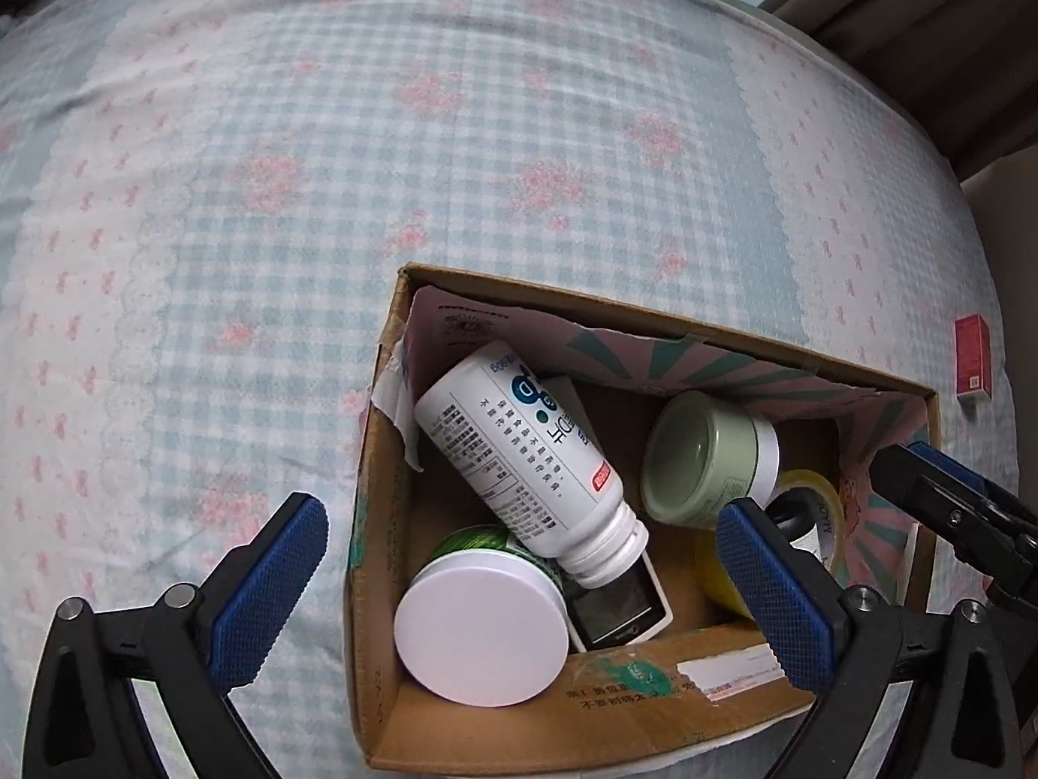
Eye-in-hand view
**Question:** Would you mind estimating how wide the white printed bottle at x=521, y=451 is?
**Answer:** approx. 0.047 meters

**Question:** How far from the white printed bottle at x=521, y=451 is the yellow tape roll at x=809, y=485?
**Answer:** approx. 0.188 meters

